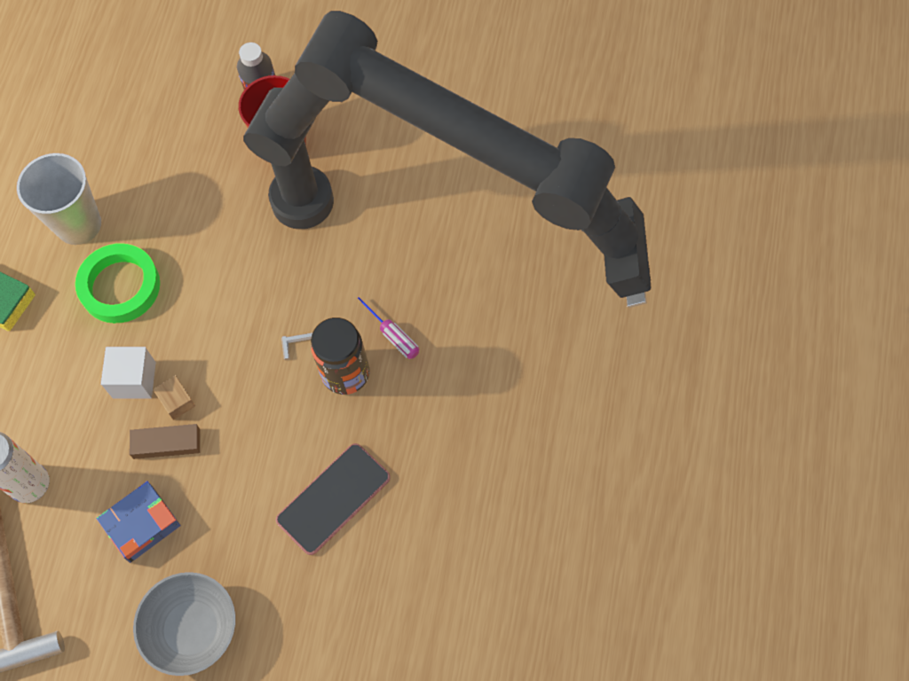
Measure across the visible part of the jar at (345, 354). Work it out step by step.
Actual size ≈ 6.1 cm
Edges: (316, 362), (364, 349)
Apparent size = √((364 - 316)² + (362 - 349)²) = 50 px
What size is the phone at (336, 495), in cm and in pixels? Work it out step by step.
Actual size ≈ 14.3 cm
Edges: (291, 539), (374, 458)
Apparent size = √((374 - 291)² + (539 - 458)²) = 116 px
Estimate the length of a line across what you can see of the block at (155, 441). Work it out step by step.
Actual size ≈ 8.8 cm
Edges: (129, 444), (198, 438)
Apparent size = √((198 - 129)² + (444 - 438)²) = 69 px
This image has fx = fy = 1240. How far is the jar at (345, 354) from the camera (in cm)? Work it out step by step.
Depth = focal length · actual size / apparent size = 1240 · 6.1 / 50 = 151.3 cm
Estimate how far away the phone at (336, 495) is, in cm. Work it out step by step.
Depth = focal length · actual size / apparent size = 1240 · 14.3 / 116 = 152.9 cm
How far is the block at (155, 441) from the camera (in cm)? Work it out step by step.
Depth = focal length · actual size / apparent size = 1240 · 8.8 / 69 = 158.1 cm
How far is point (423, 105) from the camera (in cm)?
130.5
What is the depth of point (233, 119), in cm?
178.6
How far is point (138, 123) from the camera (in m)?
1.789
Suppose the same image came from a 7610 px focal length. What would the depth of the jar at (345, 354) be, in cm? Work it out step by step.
Depth = focal length · actual size / apparent size = 7610 · 6.1 / 50 = 928.4 cm
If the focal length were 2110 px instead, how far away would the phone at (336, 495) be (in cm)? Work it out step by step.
Depth = focal length · actual size / apparent size = 2110 · 14.3 / 116 = 260.1 cm
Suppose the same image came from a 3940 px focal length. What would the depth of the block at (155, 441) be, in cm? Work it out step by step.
Depth = focal length · actual size / apparent size = 3940 · 8.8 / 69 = 502.5 cm
